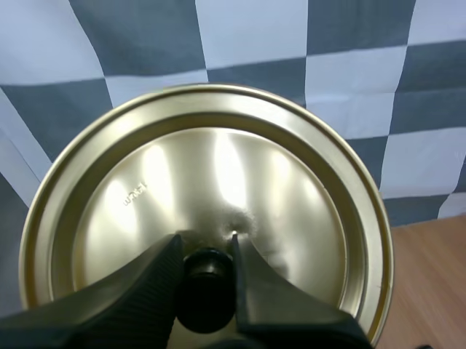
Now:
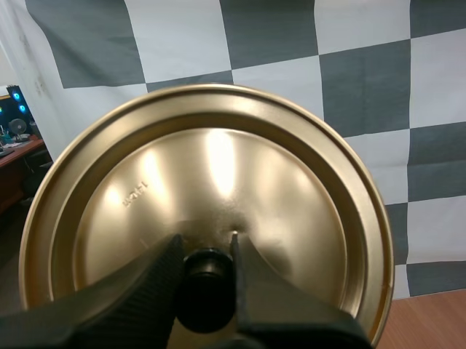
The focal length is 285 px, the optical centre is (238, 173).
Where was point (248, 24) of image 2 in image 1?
out of view
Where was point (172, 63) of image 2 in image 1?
out of view
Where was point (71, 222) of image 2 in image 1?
moved
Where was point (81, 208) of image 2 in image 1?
moved
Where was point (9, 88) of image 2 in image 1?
out of view
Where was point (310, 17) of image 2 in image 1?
out of view
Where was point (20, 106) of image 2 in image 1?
out of view
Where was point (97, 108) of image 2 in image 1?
out of view
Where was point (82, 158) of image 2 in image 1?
moved
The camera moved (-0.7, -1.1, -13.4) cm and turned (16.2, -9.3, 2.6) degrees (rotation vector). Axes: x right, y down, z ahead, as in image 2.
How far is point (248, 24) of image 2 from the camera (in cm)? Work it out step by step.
Same point in image 1: out of view, so can't triangulate
Depth by eye ≈ 48.9 cm
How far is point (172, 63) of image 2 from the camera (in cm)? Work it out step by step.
Same point in image 1: out of view, so can't triangulate
Depth by eye ≈ 50.8 cm
